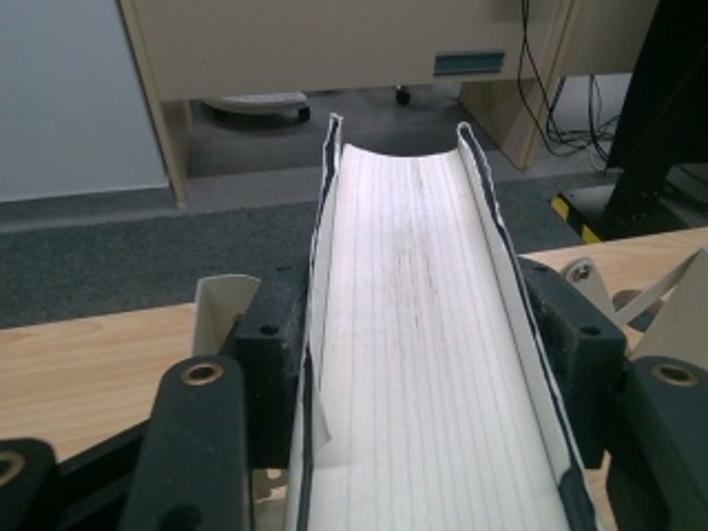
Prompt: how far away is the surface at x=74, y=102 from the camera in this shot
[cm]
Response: It's about 126.9 centimetres away.

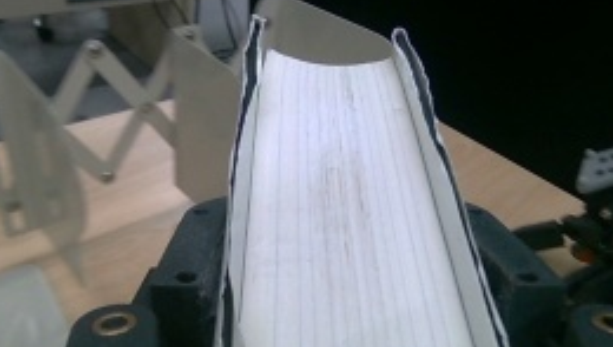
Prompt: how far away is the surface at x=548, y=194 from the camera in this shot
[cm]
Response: It's about 56.0 centimetres away.

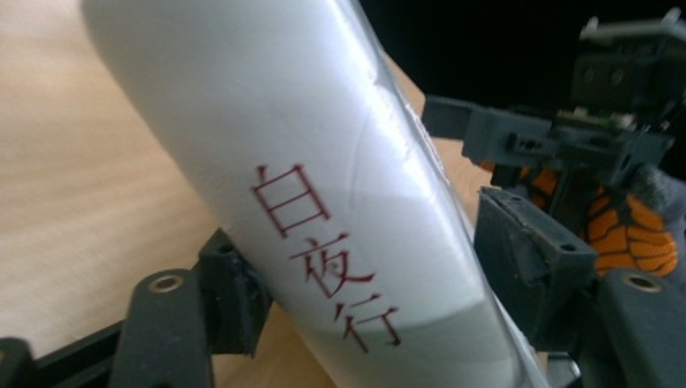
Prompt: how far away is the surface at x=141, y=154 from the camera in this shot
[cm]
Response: It's about 17.2 centimetres away.

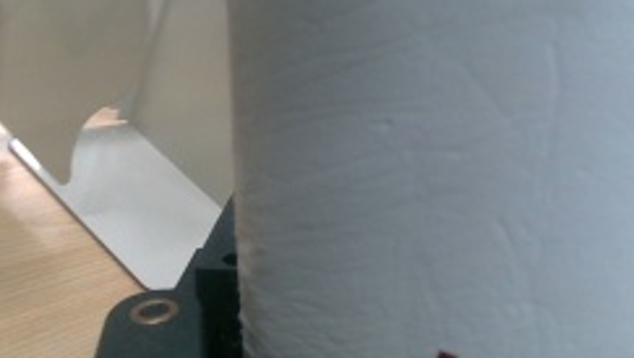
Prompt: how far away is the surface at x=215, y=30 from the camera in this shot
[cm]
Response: It's about 33.1 centimetres away.

